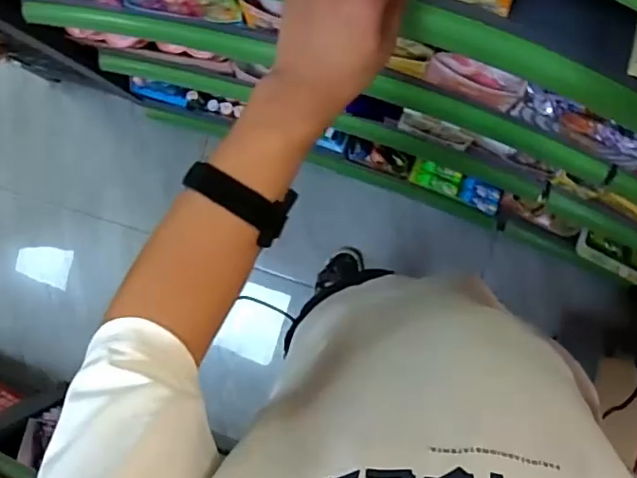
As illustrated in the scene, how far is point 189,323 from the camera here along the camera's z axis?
387mm

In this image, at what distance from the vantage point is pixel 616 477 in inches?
11.90

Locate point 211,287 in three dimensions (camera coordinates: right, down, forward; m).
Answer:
(-0.073, 0.033, 0.393)

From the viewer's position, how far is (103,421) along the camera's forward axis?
303 millimetres

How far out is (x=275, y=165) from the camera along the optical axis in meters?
0.411

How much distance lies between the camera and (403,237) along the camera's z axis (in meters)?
1.473

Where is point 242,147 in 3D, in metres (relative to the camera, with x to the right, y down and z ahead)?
(-0.052, -0.065, 0.408)

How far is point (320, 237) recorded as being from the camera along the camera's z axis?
1344 mm

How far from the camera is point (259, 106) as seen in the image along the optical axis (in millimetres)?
414

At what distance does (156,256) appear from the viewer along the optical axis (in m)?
0.389

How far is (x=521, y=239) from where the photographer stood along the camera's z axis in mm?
1304

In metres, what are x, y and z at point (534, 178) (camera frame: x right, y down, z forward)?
(0.392, -0.117, 1.004)
